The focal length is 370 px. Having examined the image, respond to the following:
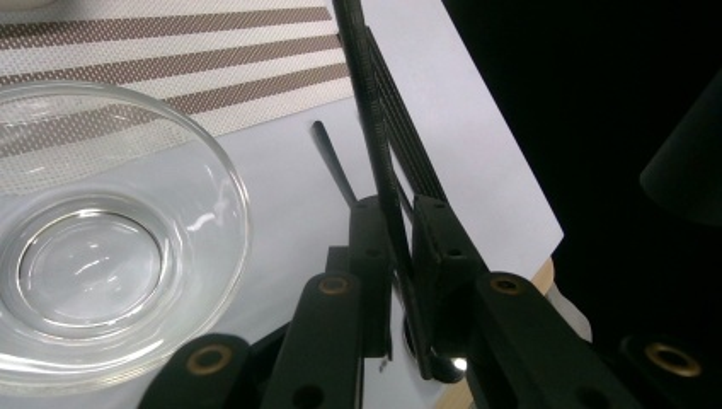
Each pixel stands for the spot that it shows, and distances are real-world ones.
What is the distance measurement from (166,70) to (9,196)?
9.0 centimetres

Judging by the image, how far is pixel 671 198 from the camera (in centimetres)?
9.7

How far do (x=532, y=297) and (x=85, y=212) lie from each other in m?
0.172

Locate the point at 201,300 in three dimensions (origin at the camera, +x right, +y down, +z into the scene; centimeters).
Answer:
(-7.5, 4.5, 17.3)

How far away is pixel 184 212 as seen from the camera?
0.586ft

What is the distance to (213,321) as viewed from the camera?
0.170 m

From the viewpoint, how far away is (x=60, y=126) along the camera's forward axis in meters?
0.158

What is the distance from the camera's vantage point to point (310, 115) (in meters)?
0.239

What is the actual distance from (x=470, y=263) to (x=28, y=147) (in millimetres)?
178

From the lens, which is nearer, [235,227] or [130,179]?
[130,179]

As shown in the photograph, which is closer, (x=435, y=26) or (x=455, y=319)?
(x=455, y=319)

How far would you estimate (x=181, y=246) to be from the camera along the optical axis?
0.173 m

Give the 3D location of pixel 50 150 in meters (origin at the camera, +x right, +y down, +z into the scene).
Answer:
(-0.131, -0.023, 0.154)

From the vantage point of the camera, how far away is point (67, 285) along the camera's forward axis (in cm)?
14.4

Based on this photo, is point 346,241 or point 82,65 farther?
point 346,241

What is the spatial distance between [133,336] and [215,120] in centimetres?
11.3

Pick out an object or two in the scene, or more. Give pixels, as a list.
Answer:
- glass bowl (103, 247)

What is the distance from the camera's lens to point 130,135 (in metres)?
0.173
